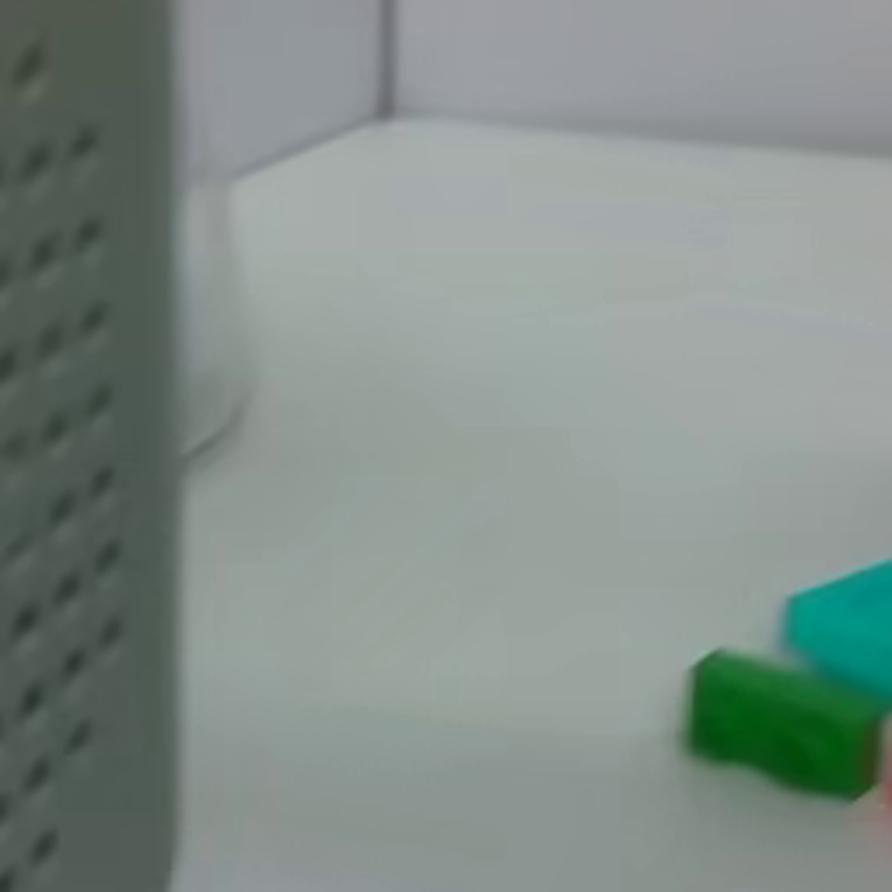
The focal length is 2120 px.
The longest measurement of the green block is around three centimetres.
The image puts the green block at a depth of thirty-five centimetres.
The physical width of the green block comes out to two centimetres.
